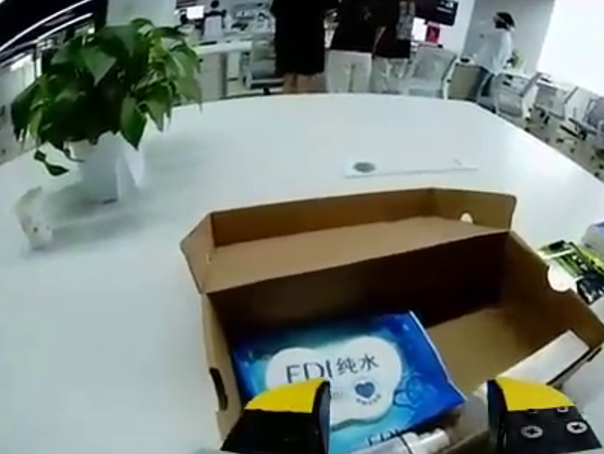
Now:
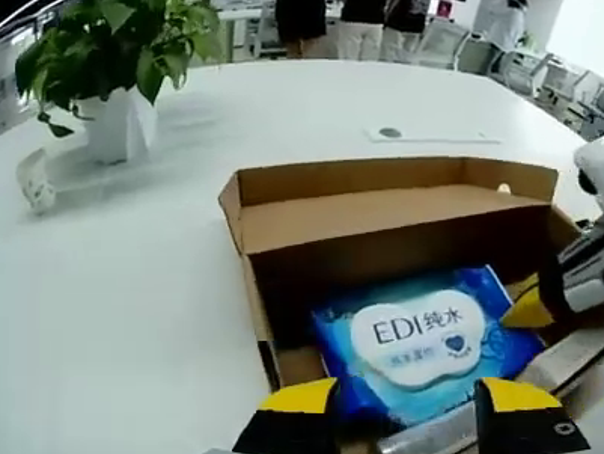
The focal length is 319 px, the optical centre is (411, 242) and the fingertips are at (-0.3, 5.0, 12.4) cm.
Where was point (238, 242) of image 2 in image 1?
[199, 281]
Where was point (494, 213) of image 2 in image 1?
[453, 243]
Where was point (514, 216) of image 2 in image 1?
[472, 245]
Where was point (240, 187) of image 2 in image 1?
[213, 229]
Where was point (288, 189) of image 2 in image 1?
[259, 228]
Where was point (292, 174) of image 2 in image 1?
[264, 214]
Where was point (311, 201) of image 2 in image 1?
[280, 239]
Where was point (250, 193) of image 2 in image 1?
[223, 234]
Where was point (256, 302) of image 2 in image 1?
[211, 338]
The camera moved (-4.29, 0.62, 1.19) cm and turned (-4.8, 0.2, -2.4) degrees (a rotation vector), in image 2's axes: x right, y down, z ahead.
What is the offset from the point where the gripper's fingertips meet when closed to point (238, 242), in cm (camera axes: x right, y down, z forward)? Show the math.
Same point in image 1: (199, 281)
Lens distortion: too large to triangulate
Depth ≈ 18.0 cm
Right of the camera ≈ -10.9 cm
Down from the camera ≈ 0.0 cm
From the fingertips = (right, down, depth) - fingertips = (-10.9, 0.0, 18.0) - (-0.3, 5.0, 12.4) = (-10.6, -5.0, 5.6) cm
Between the fingers? no
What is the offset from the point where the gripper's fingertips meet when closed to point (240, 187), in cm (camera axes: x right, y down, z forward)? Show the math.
Same point in image 1: (213, 229)
Lens distortion: too large to triangulate
Depth ≈ 29.1 cm
Right of the camera ≈ -17.6 cm
Down from the camera ≈ -5.6 cm
From the fingertips = (right, down, depth) - fingertips = (-17.6, -5.6, 29.1) - (-0.3, 5.0, 12.4) = (-17.3, -10.6, 16.7) cm
Between the fingers? no
